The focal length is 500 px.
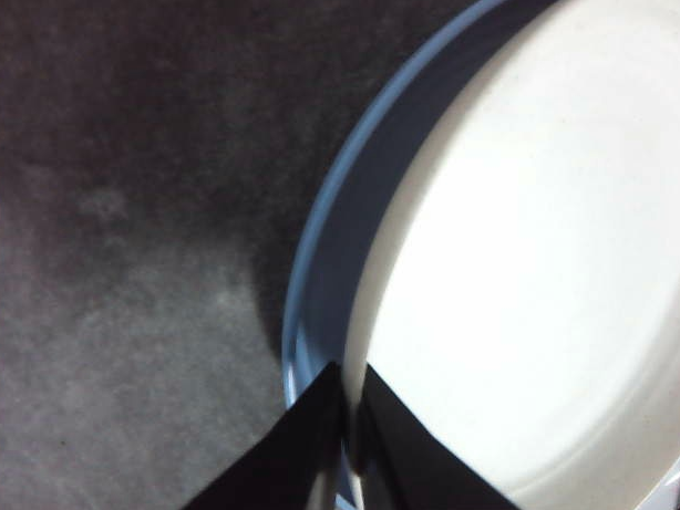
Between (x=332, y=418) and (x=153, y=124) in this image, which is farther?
(x=153, y=124)

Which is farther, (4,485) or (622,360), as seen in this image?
(622,360)

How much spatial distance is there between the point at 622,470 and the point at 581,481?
0.018 metres

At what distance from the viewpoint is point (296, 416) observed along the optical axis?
94mm

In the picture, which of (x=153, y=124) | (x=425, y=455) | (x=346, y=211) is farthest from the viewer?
(x=346, y=211)

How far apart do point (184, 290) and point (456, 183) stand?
8.0 centimetres

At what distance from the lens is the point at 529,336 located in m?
0.182

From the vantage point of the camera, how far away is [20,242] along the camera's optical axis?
11.8 centimetres

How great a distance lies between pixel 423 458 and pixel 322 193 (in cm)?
8.5

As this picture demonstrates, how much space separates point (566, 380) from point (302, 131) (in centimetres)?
15.0

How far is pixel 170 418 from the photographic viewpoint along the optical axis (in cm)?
15.2

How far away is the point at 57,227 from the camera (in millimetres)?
120

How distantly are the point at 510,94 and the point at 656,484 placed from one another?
17.7 cm

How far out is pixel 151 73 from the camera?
0.117m

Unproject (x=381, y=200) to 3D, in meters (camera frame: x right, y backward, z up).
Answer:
(0.012, -0.145, 0.016)

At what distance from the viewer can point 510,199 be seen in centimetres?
14.7

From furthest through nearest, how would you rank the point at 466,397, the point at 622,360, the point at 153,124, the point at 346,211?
1. the point at 622,360
2. the point at 466,397
3. the point at 346,211
4. the point at 153,124

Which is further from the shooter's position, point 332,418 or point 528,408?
point 528,408

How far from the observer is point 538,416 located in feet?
0.665

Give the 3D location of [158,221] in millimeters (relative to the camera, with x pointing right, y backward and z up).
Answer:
(-46, -130, 8)

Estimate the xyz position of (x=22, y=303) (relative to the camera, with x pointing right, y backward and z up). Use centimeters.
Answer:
(-7.6, -12.2, -1.2)

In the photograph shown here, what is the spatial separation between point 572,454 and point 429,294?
4.90 inches

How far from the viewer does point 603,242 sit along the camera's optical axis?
0.180m
